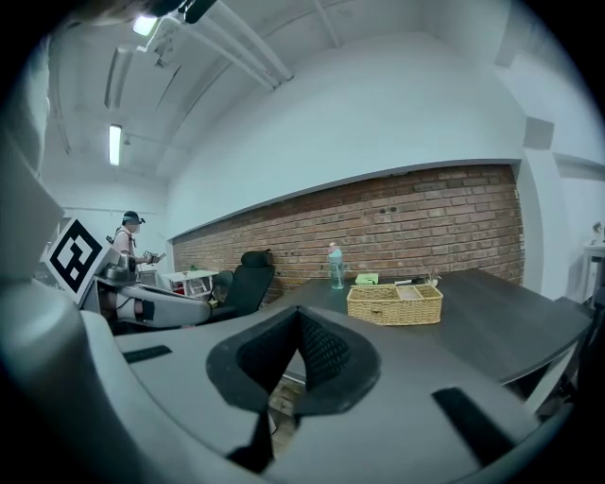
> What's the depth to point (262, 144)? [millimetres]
It's 1207 mm away.
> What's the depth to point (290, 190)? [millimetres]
It's 1054 mm away.
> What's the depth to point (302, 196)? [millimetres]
It's 1158 mm away.
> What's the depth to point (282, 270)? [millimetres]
It's 1265 mm away.
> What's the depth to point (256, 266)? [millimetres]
It's 1212 mm away.
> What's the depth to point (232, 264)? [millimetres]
It's 1639 mm away.
